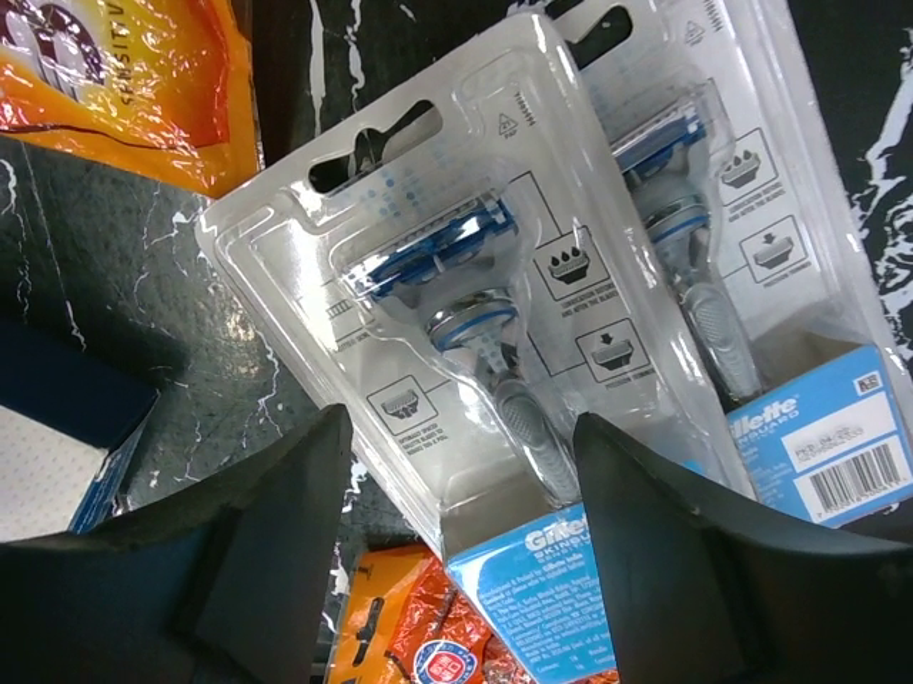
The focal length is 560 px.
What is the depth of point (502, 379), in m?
0.146
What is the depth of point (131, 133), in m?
0.128
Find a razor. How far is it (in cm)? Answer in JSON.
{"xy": [438, 278], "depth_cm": 14.1}
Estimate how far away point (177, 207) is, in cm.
15.4
